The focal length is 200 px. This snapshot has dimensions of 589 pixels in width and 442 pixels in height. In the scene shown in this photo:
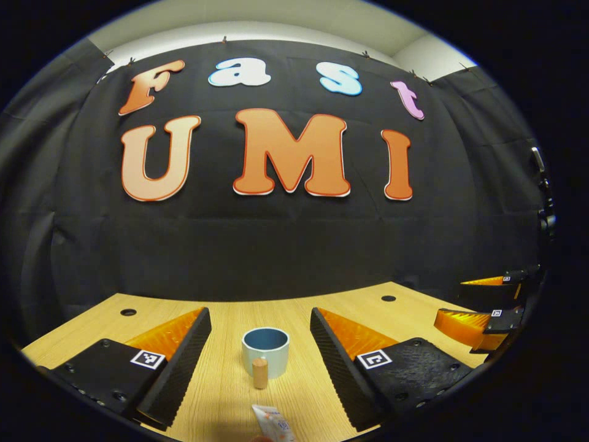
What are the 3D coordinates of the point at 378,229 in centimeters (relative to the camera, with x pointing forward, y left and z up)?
(66.3, -30.7, -3.2)

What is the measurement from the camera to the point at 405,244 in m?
0.67

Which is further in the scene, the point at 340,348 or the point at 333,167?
the point at 333,167

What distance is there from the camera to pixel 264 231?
0.57 meters

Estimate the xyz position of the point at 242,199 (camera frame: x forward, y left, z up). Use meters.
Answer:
(0.548, 0.148, 0.072)

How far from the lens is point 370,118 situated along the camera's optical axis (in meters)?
0.64

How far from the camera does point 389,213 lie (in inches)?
25.91

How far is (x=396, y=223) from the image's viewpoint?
661 mm

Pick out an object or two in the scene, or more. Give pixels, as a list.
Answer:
- cup (265, 351)
- toothpaste (274, 428)
- desktop (226, 393)

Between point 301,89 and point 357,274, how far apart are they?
0.80 m

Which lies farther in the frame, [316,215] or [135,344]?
[316,215]

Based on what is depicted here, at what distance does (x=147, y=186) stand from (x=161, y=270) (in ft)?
1.01

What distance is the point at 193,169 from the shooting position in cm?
50.8

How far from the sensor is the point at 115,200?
0.44 m

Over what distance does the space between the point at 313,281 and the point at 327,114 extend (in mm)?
661

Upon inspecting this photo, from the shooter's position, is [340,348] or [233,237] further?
[233,237]

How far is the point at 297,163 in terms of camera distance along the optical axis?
57.6cm

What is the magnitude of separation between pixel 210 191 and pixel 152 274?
0.36 m
